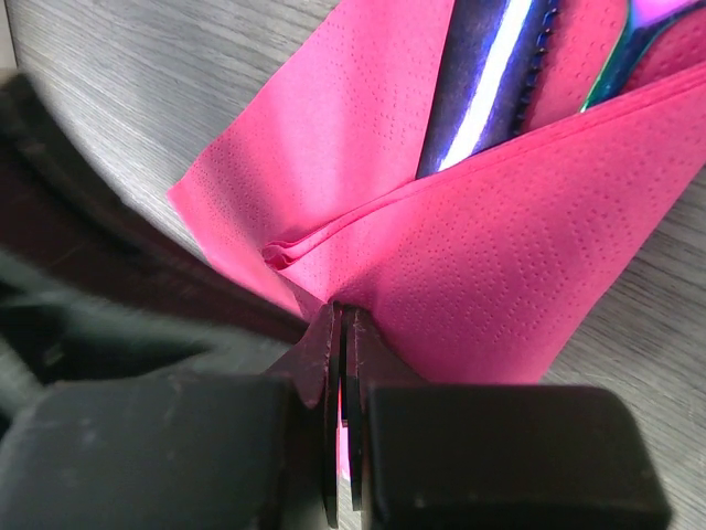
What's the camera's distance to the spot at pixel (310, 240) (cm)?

I'd say 13.9 centimeters.

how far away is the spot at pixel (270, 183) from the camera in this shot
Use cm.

Depth: 14.6 centimeters.

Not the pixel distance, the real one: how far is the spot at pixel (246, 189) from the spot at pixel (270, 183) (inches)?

Close to 0.6 inches.

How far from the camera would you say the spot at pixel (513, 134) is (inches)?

Depth: 3.4 inches.

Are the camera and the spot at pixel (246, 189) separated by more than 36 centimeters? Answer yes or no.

no

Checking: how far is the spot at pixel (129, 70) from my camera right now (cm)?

About 17.1 centimeters.

